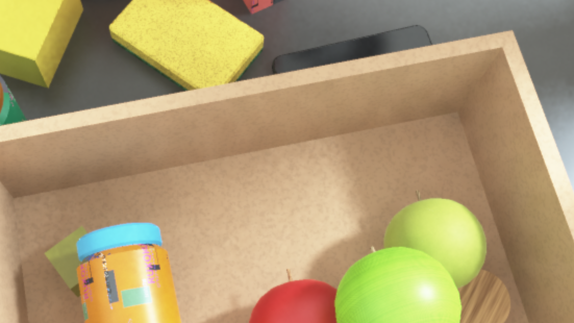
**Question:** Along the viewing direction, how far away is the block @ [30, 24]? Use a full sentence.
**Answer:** The photo places the block @ [30, 24] at a depth of 64.1 centimeters.

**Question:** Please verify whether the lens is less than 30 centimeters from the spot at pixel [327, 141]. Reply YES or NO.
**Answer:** NO.

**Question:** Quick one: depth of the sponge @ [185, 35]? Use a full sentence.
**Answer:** Along the camera's viewing axis, the sponge @ [185, 35] is 68.1 centimeters out.

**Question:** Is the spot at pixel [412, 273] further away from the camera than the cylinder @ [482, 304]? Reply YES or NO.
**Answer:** NO.

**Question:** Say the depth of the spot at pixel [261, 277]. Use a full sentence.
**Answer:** The photo places the spot at pixel [261, 277] at a depth of 63.8 centimeters.

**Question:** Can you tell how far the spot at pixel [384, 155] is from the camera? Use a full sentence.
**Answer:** In camera coordinates, the spot at pixel [384, 155] has a depth of 68.1 centimeters.

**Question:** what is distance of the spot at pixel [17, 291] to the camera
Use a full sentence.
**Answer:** The spot at pixel [17, 291] appears at a camera distance of 59.1 centimeters.

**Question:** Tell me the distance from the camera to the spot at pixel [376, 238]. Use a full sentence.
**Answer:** Along the camera's viewing axis, the spot at pixel [376, 238] is 65.6 centimeters out.

